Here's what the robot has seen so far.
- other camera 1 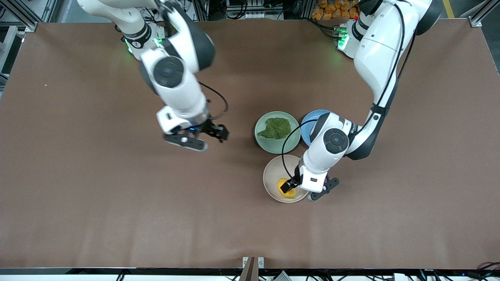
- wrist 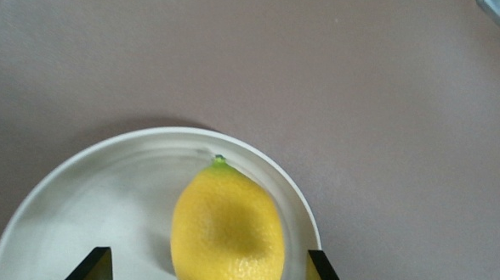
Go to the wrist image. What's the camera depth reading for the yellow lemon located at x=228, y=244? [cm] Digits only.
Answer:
16.1
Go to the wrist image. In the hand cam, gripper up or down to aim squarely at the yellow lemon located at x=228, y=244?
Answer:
up
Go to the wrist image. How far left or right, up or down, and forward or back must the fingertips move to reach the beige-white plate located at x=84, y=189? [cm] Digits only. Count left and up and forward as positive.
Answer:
(7.5, 3.1, 3.1)
